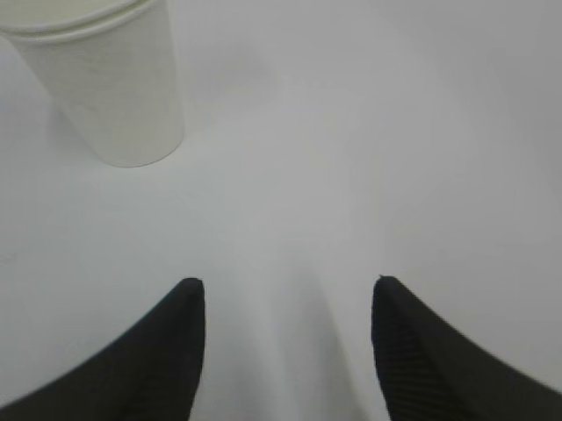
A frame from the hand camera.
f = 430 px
the point at (x=558, y=192) range from camera: 20.4cm.
camera depth of the point at (x=22, y=316): 18.0cm.
depth gap the point at (x=486, y=38) vs the point at (x=274, y=160): 6.3cm.
the point at (x=277, y=147)-to-point at (x=419, y=13) depth gap: 8.3cm.
distance from the point at (x=277, y=147) to the point at (x=558, y=192): 13.8cm.
